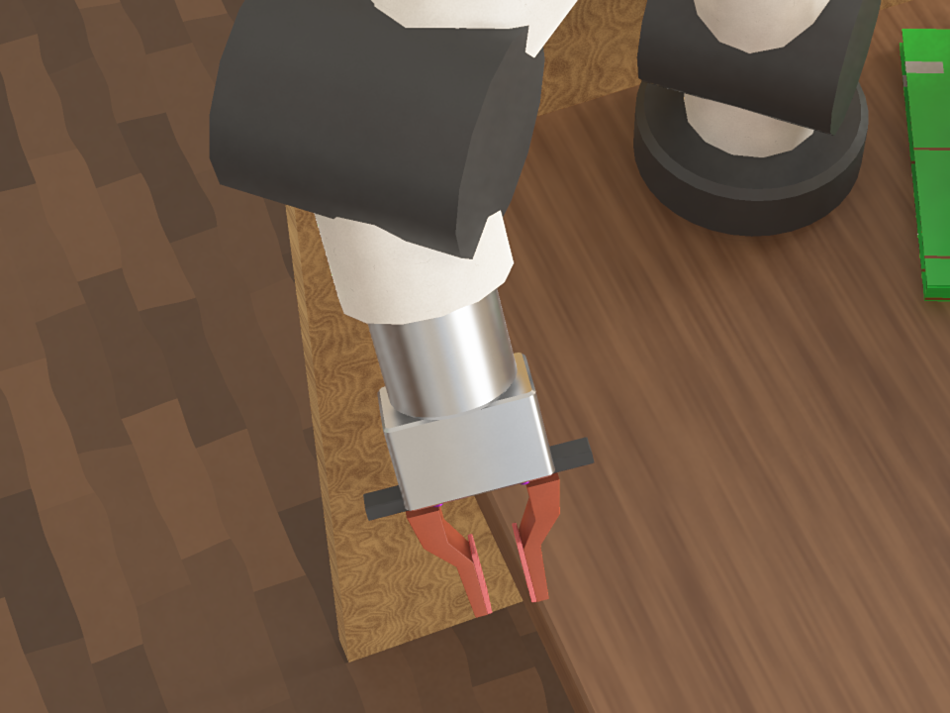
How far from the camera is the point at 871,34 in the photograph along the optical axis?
1151 mm

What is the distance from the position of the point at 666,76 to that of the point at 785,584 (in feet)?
0.793

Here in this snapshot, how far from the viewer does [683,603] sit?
1059mm

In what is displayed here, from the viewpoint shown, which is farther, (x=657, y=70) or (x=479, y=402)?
(x=657, y=70)

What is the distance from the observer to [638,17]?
128.8 centimetres

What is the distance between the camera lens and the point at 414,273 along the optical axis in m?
0.860

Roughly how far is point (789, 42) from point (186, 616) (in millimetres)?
815

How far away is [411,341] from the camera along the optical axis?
0.882m

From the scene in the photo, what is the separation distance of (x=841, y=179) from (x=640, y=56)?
123mm

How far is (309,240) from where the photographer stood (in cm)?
133.0

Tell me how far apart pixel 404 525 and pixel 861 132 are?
0.540m

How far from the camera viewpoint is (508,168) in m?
0.875

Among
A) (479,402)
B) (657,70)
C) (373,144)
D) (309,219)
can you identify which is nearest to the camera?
(373,144)

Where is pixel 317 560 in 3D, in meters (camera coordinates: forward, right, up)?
(1.770, -0.115, -0.149)

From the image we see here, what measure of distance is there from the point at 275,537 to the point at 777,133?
2.421ft

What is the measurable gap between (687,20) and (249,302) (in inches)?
33.95

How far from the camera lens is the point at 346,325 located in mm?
1405

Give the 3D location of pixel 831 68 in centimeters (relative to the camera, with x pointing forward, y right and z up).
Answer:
(108.2, 15.9, 12.8)

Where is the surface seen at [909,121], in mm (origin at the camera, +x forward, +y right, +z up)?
(1215, 218, 118)

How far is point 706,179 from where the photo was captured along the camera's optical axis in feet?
3.779

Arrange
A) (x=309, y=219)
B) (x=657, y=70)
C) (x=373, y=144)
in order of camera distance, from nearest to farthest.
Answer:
(x=373, y=144) → (x=657, y=70) → (x=309, y=219)

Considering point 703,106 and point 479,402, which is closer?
point 479,402
